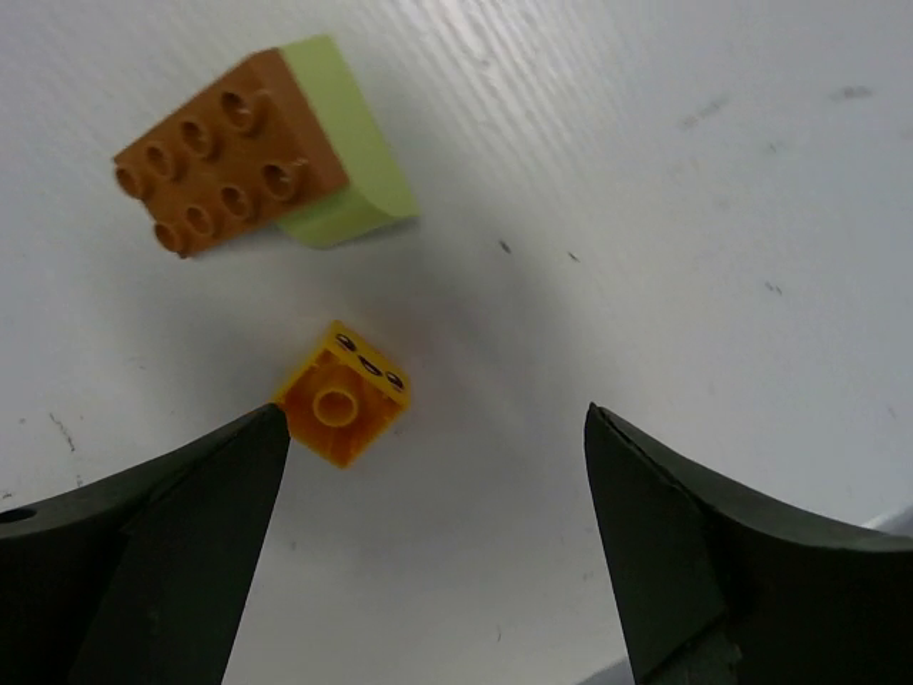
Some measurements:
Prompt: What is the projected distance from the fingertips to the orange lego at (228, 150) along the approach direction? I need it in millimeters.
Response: 34 mm

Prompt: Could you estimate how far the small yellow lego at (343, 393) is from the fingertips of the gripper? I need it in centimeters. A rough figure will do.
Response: 3 cm

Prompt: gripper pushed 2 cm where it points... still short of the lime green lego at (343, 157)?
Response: yes

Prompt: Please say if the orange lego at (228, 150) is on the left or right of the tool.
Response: left

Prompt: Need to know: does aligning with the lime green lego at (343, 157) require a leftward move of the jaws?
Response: yes

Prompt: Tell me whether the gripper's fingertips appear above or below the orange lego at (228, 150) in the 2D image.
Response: below

